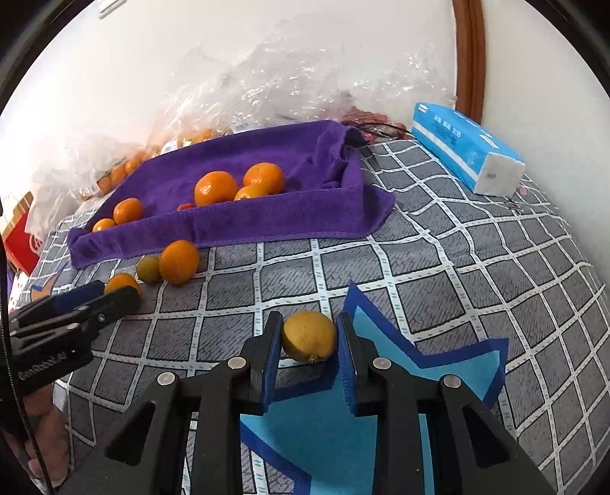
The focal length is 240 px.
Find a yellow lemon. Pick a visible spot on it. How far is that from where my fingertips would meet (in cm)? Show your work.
Where the fingertips would meet: pixel (311, 324), depth ≈ 12.9 cm
Yellow lemon: pixel (309, 335), depth ≈ 10.2 cm
Ahead = object depth − fingertip depth = 10.2 − 12.9 = -2.7 cm
Right of the fingertips ≈ -0.1 cm
Down from the fingertips ≈ -0.2 cm
Total distance = √(ahead² + right² + down²) = √((-2.7)² + (-0.1)² + (-0.2)²) = 2.7 cm
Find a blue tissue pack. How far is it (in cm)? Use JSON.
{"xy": [465, 152], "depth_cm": 19.4}
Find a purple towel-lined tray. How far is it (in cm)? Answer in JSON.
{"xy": [267, 221], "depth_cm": 17.4}
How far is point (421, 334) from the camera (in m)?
0.119
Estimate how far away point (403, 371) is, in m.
0.071
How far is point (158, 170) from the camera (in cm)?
30.8
